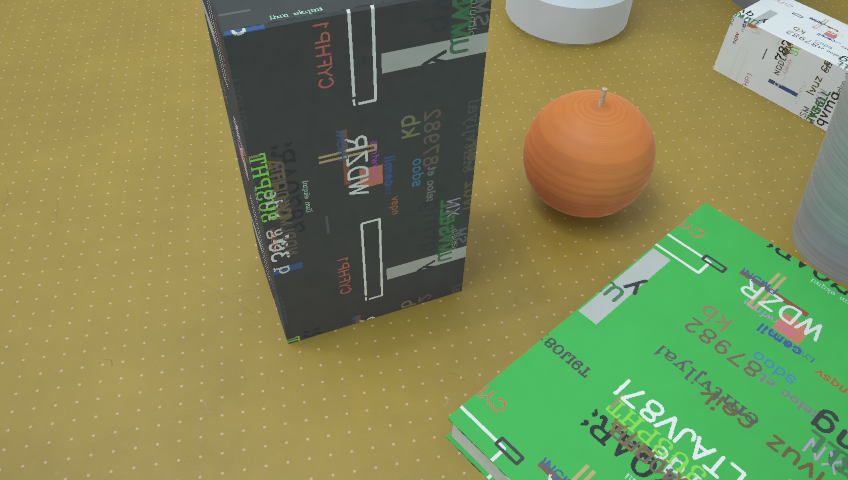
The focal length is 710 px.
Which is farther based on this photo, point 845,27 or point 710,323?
point 845,27

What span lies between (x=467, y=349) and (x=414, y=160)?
100 mm

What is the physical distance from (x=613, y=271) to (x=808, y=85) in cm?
19.3

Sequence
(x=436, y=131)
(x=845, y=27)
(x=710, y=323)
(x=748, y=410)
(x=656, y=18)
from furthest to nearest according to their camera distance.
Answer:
(x=656, y=18) > (x=845, y=27) > (x=710, y=323) > (x=748, y=410) > (x=436, y=131)

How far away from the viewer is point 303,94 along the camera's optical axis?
0.755 feet

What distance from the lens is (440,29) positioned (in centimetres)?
23.2

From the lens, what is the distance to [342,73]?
23.0cm

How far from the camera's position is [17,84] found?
45.1 cm

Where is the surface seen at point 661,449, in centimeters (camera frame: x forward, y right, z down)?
(27.5, 9.3, 8.2)

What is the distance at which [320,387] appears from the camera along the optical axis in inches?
12.18

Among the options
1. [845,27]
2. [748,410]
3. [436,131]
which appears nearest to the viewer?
[436,131]

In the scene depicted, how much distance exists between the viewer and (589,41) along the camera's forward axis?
1.611 ft

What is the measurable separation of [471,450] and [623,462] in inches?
2.33

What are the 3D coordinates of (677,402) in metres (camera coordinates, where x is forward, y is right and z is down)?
(0.289, 0.104, 0.067)

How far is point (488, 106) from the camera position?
0.45 m

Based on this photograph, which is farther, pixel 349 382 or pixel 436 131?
pixel 349 382

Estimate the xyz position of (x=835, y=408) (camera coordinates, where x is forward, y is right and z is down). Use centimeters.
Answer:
(28.9, 16.8, 6.9)

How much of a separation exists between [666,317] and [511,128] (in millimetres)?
164

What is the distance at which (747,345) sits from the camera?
30.9 cm

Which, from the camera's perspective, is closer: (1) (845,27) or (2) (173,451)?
(2) (173,451)

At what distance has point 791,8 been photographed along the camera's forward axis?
45.6cm

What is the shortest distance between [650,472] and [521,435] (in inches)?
1.97

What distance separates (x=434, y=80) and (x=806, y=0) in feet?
1.44
